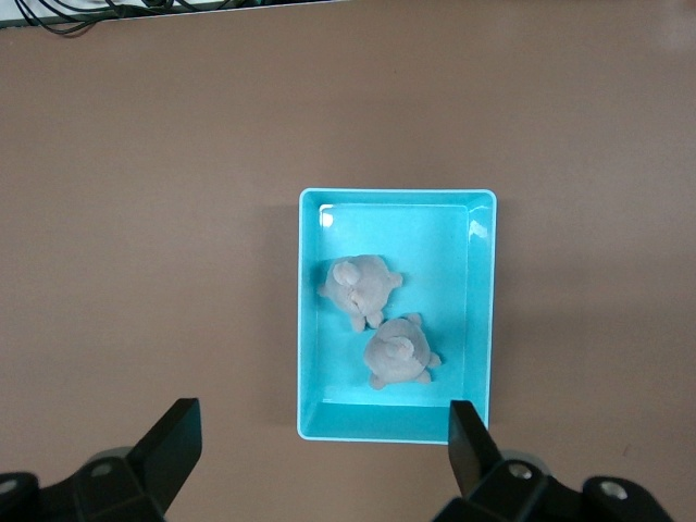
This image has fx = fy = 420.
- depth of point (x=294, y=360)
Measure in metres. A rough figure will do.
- Estimated at 0.64 metres.
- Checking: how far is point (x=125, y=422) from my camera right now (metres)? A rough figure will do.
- 0.66 metres.
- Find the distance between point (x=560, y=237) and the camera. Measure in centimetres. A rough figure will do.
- About 61 centimetres.
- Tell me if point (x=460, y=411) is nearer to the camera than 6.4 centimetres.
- No
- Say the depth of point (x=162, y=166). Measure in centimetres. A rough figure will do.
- About 63 centimetres from the camera.
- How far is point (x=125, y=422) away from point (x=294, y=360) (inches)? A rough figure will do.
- 11 inches
